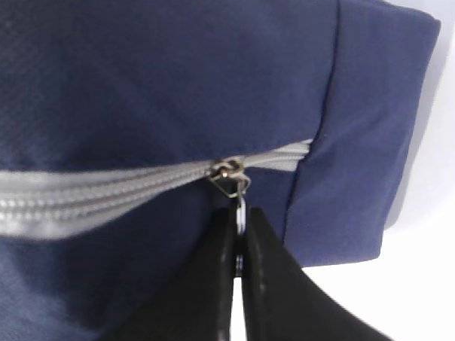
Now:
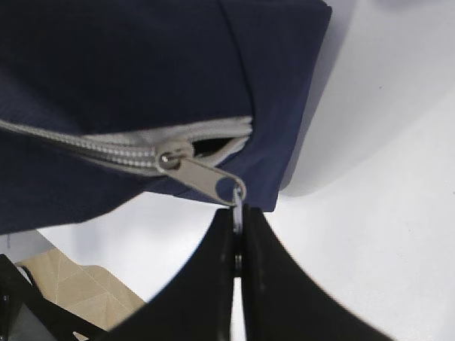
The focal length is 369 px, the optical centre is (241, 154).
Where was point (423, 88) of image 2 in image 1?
out of view
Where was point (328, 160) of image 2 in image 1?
[432, 197]
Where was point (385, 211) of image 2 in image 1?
out of view
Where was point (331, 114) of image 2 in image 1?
[439, 145]
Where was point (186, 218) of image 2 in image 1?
hidden
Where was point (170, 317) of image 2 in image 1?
on the gripper
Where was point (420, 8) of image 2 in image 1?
out of view
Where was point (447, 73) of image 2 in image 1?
out of view
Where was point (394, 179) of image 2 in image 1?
out of view
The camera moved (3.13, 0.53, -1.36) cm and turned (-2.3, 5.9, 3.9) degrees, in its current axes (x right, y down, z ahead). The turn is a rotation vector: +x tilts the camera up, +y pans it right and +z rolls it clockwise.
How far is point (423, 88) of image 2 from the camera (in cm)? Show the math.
Same point in image 1: out of view, so can't triangulate
Depth by eye ≈ 19.7 cm
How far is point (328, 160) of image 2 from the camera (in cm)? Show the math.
Same point in image 1: (432, 197)
Lens distortion: small
With the camera's turn undone = (432, 197) rotated by (2.3, -5.9, -3.9) degrees = (387, 169)
Disparity in x = 387 - 328 = 59 px
Pixels from centre = 387 - 241 = 146 px
Depth = (focal length · move right - pixels from centre · move ahead) / disparity = (369 · 3.13 - 146 · (-1.36)) / 59 = (1154.97 - (-198.56)) / 59 = 1353.53 / 59 = 22.9 cm
